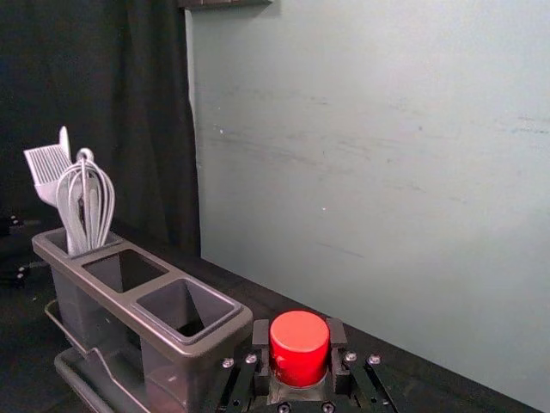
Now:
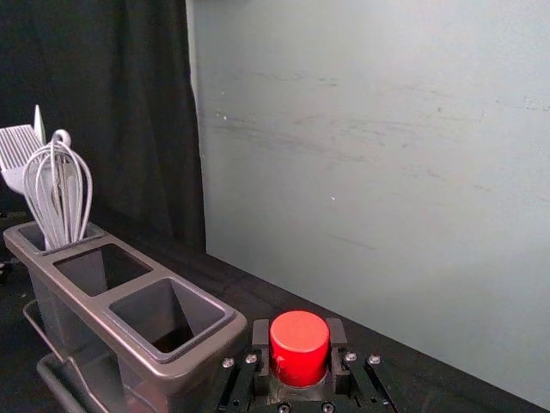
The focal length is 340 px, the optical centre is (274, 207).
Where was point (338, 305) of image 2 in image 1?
[328, 310]
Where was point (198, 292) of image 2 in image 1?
[210, 289]
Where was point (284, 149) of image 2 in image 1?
[278, 162]
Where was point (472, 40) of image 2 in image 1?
[449, 67]
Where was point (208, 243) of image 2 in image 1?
[203, 251]
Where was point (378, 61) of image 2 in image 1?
[365, 83]
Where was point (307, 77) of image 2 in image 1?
[299, 95]
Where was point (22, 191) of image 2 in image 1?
[54, 203]
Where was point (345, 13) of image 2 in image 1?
[335, 38]
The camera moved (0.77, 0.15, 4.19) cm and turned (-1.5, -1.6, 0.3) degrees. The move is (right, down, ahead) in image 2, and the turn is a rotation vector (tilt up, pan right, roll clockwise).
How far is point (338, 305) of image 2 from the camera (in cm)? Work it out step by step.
In image 1: (328, 310)
Lens distortion: small
With the camera's turn undone = (328, 310) rotated by (1.5, 1.6, -0.3) degrees = (338, 301)
Shift in y = 301 - 305 = -4 px, too small to triangulate
Depth ≈ 83.0 cm
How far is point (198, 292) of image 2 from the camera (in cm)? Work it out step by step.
In image 1: (210, 289)
Lens distortion: small
With the camera's turn undone = (210, 289) rotated by (1.5, 1.6, -0.3) degrees = (221, 280)
Shift in x = 221 - 198 = 23 px
Pixels from centre = 221 - 274 = -53 px
Depth = (focal length × move right - pixels from centre × move ahead) / shift = (340 × 0.77 - (-53) × 4.19) / 23 = (261.8 - (-222.07)) / 23 = 483.87 / 23 = 21.0 cm
